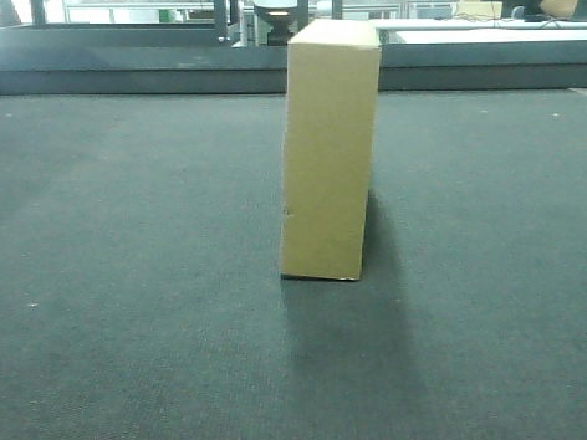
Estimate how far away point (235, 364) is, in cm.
33.0
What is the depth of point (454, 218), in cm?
53.0
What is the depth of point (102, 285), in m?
0.43
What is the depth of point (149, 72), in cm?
106.4
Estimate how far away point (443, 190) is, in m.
0.60
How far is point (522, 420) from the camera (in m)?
0.28
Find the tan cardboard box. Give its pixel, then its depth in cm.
(332, 66), 35.4 cm
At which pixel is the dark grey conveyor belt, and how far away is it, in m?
(96, 231), 0.525 m
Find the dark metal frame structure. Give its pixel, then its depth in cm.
(215, 35), 182.7 cm
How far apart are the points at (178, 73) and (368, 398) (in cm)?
90.2
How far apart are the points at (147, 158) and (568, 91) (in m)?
0.74
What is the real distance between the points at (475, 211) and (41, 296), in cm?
36.3
